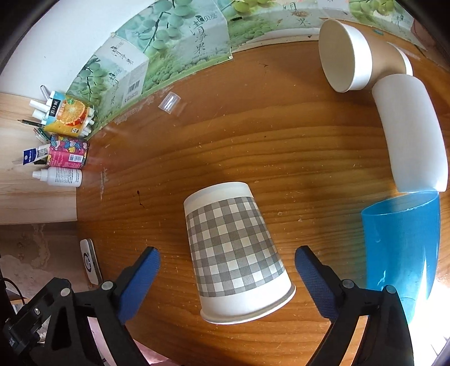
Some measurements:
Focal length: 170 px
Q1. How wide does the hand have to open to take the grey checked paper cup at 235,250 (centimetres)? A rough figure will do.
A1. Probably around 6 centimetres.

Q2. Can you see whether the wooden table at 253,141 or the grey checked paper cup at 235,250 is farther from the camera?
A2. The wooden table, I'd say.

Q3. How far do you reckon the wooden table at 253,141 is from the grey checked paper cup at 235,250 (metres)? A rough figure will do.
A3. I get 0.10 metres.

